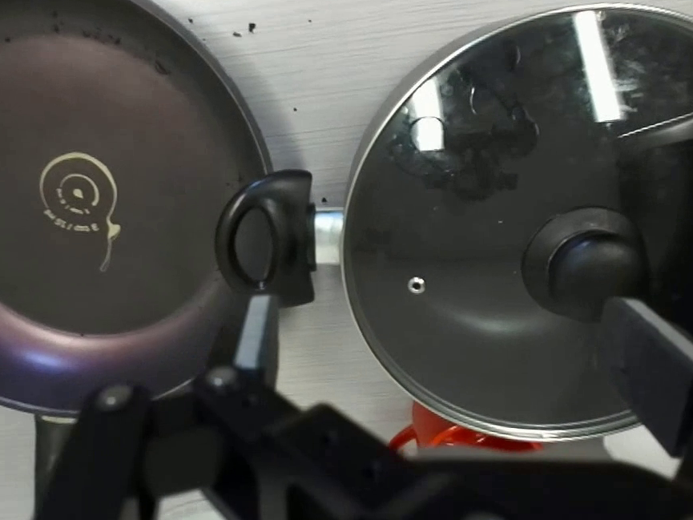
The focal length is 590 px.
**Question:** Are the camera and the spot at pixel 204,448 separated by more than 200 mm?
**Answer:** Nope.

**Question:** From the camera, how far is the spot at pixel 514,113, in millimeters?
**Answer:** Approximately 291 mm.

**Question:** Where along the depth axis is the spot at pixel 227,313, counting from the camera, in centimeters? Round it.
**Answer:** Approximately 42 cm.

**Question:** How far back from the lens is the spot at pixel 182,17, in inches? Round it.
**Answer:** Approximately 15 in.

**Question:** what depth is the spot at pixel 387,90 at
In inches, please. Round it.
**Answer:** Approximately 16 in.

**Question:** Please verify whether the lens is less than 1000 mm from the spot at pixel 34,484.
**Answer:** Yep.

